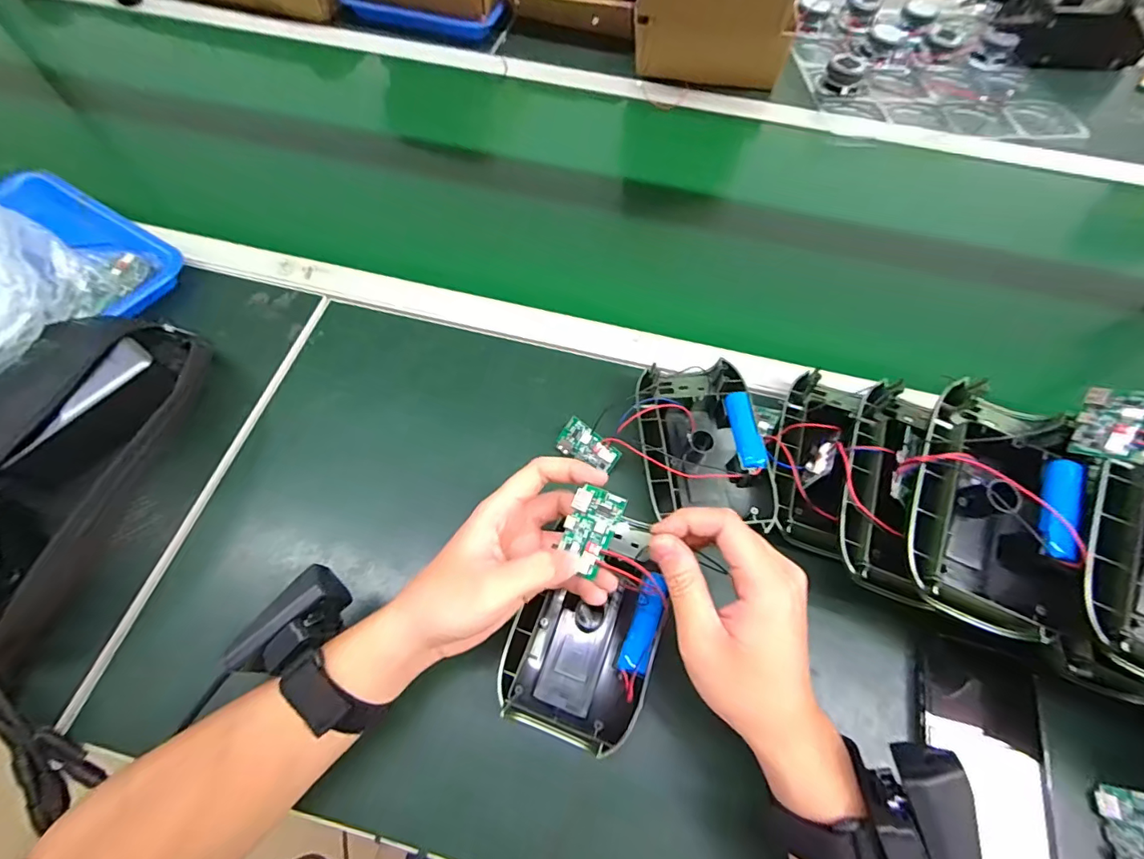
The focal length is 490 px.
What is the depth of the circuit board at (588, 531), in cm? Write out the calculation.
Endpoints: (615, 494), (578, 574)
Actual span ≈ 5.5 cm
Apparent span = sqrt((615 - 578)^2 + (574 - 494)^2) = 88 px
Distance = focal length * actual span / apparent span = 490 * 5.5 / 88 = 30.6 cm
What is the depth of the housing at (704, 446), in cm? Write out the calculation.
Endpoints: (719, 359), (719, 507)
Actual span ≈ 12.7 cm
Apparent span = 507 - 359 = 148 px
Distance = focal length * actual span / apparent span = 490 * 12.7 / 148 = 42.0 cm
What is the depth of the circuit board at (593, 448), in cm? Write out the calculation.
Endpoints: (562, 428), (614, 467)
Actual span ≈ 5.7 cm
Apparent span = sqrt((614 - 562)^2 + (467 - 428)^2) = 65 px
Distance = focal length * actual span / apparent span = 490 * 5.7 / 65 = 43.0 cm
